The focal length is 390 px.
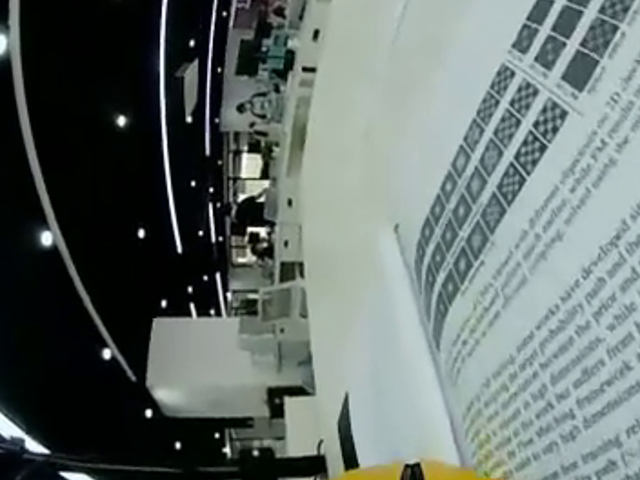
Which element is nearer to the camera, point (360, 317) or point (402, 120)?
point (402, 120)

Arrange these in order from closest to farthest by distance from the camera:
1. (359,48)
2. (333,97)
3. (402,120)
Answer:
(402,120) < (359,48) < (333,97)

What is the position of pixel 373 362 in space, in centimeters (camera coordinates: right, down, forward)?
(3.2, 7.5, 22.4)

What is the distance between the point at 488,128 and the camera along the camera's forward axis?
0.09 m

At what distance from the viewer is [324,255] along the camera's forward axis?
0.48 m

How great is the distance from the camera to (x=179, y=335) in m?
4.53

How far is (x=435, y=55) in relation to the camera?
15.8 cm

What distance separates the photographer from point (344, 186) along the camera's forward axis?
1.200 feet

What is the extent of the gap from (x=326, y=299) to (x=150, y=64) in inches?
196.07

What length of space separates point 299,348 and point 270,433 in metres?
2.05

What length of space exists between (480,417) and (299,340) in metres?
3.57

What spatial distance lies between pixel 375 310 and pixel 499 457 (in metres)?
0.15

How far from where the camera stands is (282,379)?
13.604 feet

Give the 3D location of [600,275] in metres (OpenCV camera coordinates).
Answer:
(0.045, 0.004, 0.050)

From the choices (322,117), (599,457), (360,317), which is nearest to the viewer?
(599,457)

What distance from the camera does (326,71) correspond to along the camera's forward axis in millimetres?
600

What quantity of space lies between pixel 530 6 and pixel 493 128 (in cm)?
3.5

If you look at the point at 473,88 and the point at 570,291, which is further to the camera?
the point at 473,88

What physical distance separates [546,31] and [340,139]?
339 mm

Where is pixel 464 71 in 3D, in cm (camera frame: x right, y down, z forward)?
(4.2, -5.4, 10.6)

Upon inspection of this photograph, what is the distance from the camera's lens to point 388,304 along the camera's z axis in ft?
0.61

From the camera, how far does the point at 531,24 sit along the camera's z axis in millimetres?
71
